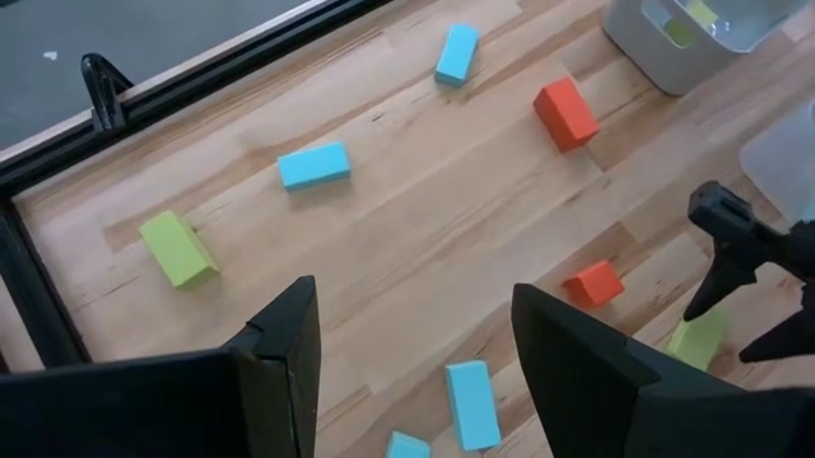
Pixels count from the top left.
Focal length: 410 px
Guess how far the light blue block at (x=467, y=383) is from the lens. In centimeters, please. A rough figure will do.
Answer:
32
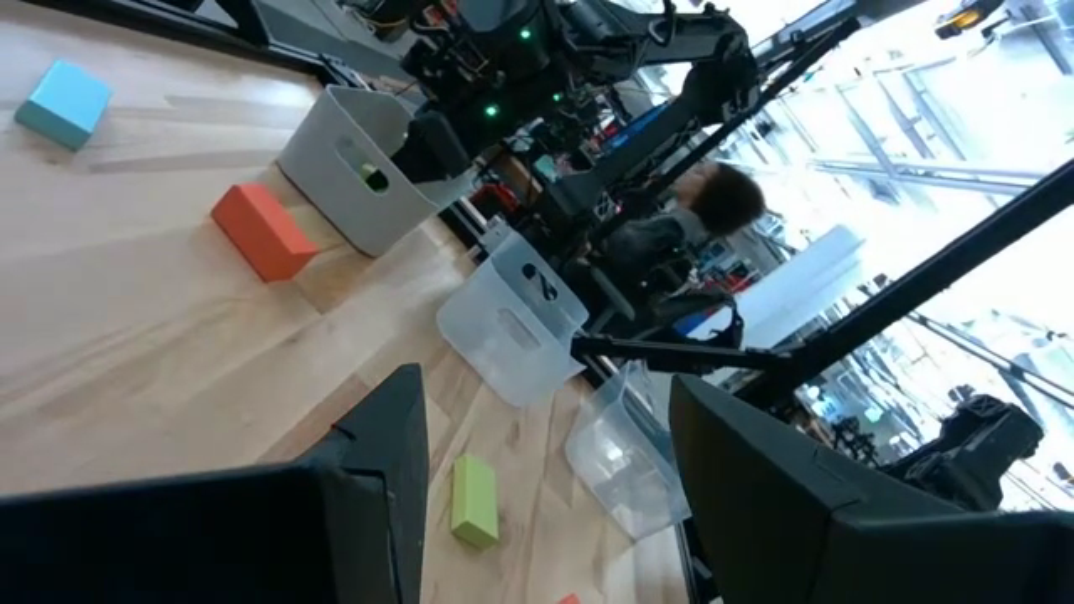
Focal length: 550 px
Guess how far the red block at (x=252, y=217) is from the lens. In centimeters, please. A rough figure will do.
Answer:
35
